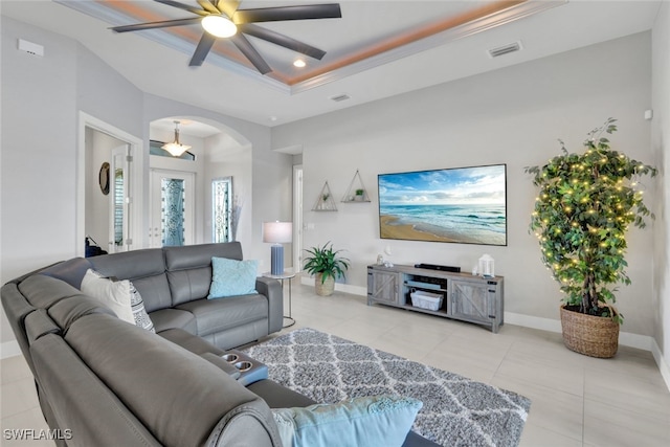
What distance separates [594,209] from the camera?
284 centimetres

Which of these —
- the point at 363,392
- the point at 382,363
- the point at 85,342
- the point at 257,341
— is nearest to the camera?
the point at 85,342

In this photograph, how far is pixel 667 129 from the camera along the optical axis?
2500mm

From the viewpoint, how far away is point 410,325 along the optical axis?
3.80 metres

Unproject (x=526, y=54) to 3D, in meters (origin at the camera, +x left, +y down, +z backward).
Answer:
(-2.09, -1.84, -3.48)

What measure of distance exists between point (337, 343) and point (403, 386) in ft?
3.07

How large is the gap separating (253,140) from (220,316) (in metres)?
4.16

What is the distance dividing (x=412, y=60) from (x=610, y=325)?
10.6ft

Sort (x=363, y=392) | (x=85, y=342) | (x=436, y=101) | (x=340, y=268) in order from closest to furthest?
(x=85, y=342) < (x=363, y=392) < (x=436, y=101) < (x=340, y=268)

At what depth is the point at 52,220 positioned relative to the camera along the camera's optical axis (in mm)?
3135

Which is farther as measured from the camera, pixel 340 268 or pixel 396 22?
pixel 340 268

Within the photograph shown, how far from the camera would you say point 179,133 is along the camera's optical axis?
742 centimetres

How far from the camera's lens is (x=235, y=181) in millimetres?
7121

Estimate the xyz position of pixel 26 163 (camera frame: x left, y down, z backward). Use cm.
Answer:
(288, -56, -297)

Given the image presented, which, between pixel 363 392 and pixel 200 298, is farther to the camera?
pixel 200 298

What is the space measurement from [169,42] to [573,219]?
438cm

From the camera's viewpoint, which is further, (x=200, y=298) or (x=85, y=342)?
(x=200, y=298)

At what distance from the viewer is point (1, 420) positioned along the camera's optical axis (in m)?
2.01

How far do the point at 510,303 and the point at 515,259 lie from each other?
1.75 ft

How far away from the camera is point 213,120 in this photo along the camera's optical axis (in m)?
5.55

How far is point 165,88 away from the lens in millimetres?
4500

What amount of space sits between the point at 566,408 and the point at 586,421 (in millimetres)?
129

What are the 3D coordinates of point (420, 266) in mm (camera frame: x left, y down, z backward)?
(-1160, 584, -4332)
